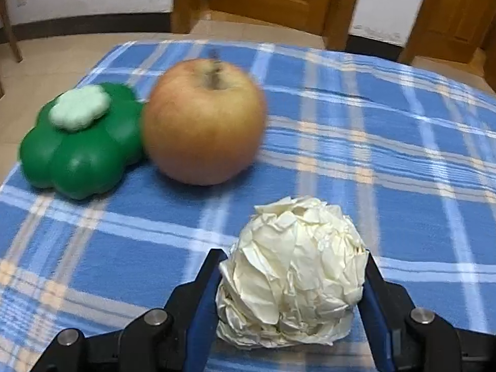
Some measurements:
Between the apple and the crumpled paper ball, the nearer to the camera turns out to be the crumpled paper ball.
Measured across, the crumpled paper ball comes to 2 inches.
